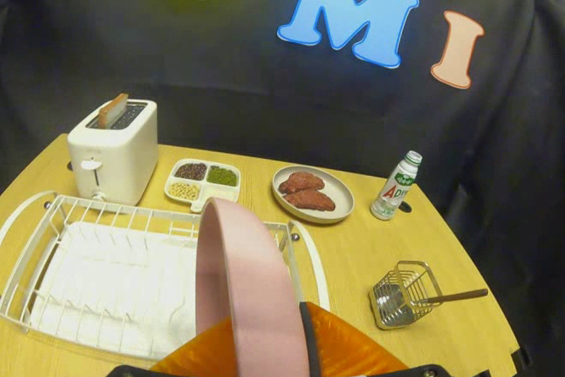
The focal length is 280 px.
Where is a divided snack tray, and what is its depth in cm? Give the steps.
Location: (203, 183)
Edge pixels: (166, 180), (239, 193)
Apparent size = √((239 - 166)² + (193 - 180)²) = 74 px
Real size ≈ 16.2 cm
Distance = focal length × real size / apparent size = 280 × 16.2 / 74 = 61.3 cm
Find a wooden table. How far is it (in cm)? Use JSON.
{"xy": [454, 263], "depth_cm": 56.7}
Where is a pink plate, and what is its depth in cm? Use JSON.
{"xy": [249, 306], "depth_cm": 8.7}
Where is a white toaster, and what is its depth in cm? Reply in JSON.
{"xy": [113, 151], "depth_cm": 37.8}
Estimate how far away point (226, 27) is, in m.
0.564
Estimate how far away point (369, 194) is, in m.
0.744
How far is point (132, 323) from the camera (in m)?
0.304
